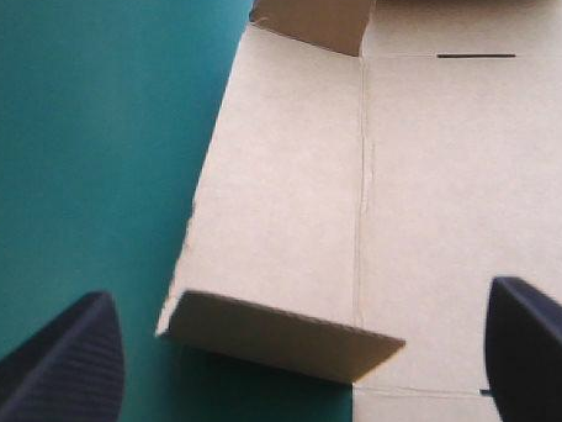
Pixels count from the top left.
Between point (387, 391) and point (558, 32), which is nearer the lens?
=> point (387, 391)
Between point (364, 375) and point (244, 36), which is nearer the lens?
=> point (364, 375)
Between point (138, 304) and point (106, 413), which is nearer the lens?
=> point (106, 413)
In the actual world, point (106, 413) is how far from point (364, 375)? No need to be exact.
=> roughly 19cm
